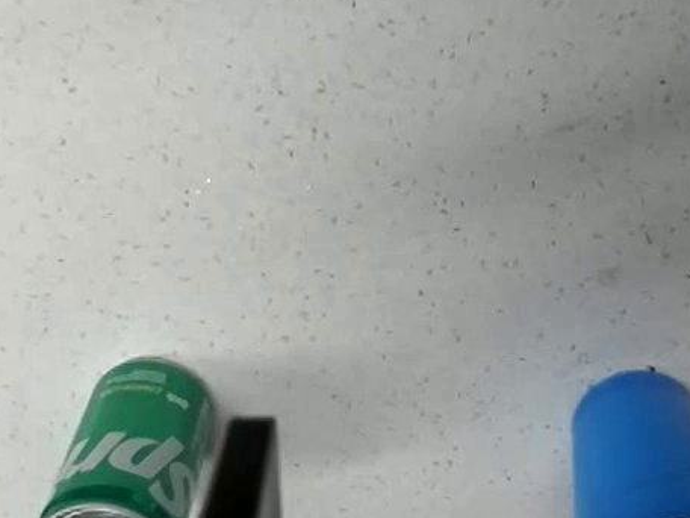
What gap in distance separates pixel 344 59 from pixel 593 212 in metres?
0.12

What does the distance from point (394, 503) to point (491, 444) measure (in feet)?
0.19

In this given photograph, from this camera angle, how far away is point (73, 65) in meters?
0.43

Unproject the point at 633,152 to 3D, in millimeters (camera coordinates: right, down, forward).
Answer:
(112, -41, 435)

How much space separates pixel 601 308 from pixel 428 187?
9.3cm

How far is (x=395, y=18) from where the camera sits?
1.366 feet

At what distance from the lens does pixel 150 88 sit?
435mm

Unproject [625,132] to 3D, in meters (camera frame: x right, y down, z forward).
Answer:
(0.108, -0.048, 0.431)

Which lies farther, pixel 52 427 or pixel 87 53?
pixel 52 427

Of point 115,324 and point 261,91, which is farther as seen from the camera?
point 115,324

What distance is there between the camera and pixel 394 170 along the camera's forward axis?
445 mm

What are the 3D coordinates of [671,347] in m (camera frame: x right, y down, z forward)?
(0.141, 0.038, 0.475)

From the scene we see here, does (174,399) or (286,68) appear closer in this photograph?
(286,68)

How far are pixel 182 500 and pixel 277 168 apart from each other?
0.456 ft

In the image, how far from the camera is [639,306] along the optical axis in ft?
1.53

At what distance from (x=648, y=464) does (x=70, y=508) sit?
22.3cm

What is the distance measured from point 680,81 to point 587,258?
0.08m

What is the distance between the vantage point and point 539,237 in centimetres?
45.4

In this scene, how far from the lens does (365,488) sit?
0.52 m

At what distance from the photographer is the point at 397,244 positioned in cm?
46.1

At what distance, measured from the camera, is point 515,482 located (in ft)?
1.69
